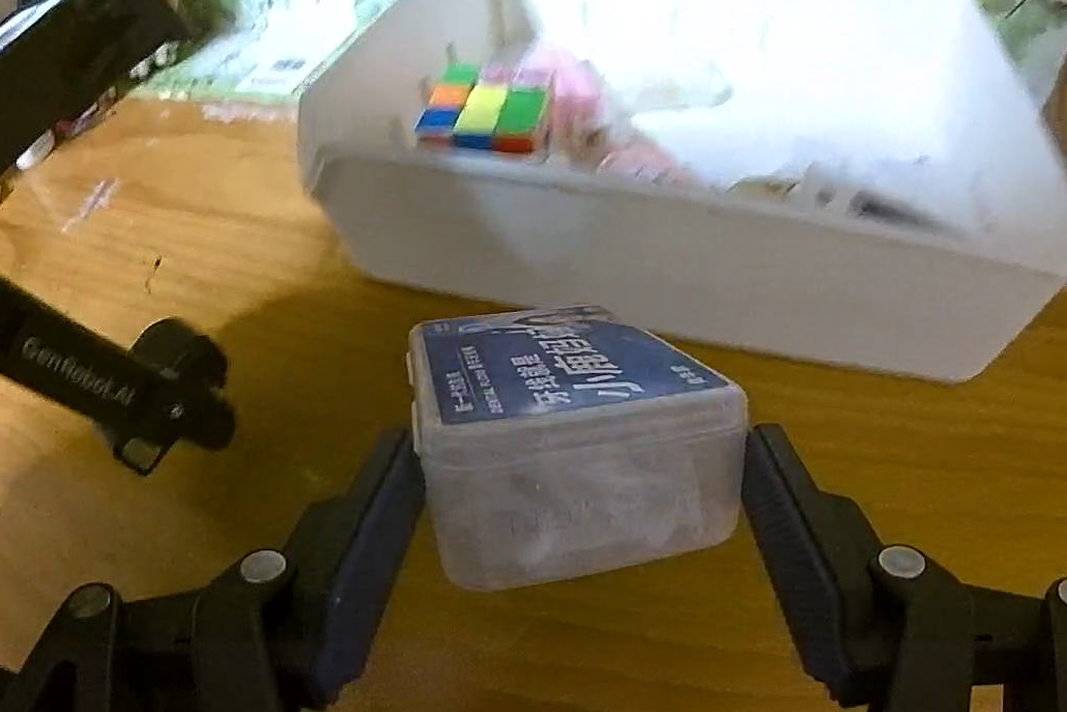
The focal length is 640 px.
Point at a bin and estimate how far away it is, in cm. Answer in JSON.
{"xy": [680, 265], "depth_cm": 21.9}
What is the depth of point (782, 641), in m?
0.176
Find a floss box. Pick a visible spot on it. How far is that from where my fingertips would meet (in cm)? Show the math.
Where the fingertips would meet: pixel (591, 446), depth ≈ 12.9 cm
Floss box: pixel (576, 442), depth ≈ 9.6 cm
Ahead = object depth - fingertip depth = 9.6 - 12.9 = -3.3 cm
Right of the fingertips ≈ -0.3 cm
Down from the fingertips ≈ -1.0 cm
Straight-line distance = √(ahead² + right² + down²) = √((-3.3)² + (-0.3)² + (-1.0)²) = 3.5 cm
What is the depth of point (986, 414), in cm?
22.7
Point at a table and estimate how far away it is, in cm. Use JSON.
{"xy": [1042, 576], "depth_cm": 17.8}
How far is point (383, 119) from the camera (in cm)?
29.5
